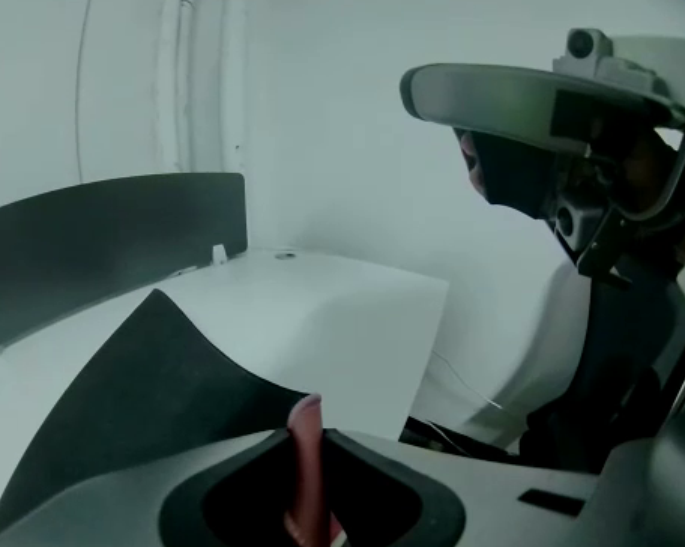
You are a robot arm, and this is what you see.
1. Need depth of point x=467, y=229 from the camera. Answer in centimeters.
62 centimeters
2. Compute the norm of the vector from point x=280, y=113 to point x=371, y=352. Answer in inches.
33 inches
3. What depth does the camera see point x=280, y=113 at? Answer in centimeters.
73 centimeters
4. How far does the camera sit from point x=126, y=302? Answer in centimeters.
38 centimeters
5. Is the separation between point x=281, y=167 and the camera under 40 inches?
yes
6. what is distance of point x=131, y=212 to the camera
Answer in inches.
16 inches
